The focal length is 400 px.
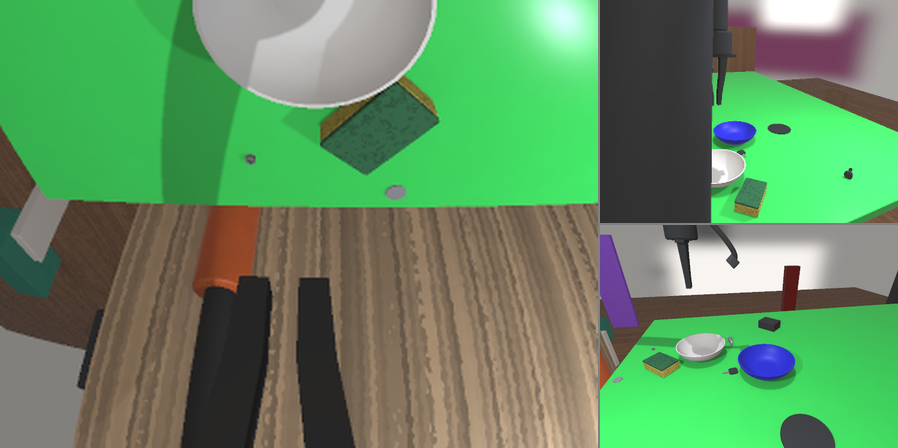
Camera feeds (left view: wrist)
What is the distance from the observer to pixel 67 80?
0.32 metres

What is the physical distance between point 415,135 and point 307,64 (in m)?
0.11

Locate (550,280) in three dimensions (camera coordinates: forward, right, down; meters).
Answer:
(0.646, 0.467, 0.120)

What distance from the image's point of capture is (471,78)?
0.30 m

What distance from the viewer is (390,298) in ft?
2.16

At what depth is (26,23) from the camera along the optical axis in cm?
26.6

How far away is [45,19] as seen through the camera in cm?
26.5

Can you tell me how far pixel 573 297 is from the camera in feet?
2.04

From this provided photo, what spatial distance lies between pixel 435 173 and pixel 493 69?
5.20 inches

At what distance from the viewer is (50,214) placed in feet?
5.64

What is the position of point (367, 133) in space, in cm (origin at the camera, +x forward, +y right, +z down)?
(32.1, 5.7, -7.4)

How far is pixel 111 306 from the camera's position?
66.3 cm

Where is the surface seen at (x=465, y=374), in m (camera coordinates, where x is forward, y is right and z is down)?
(0.567, 0.257, 0.245)

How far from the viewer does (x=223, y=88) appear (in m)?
0.33
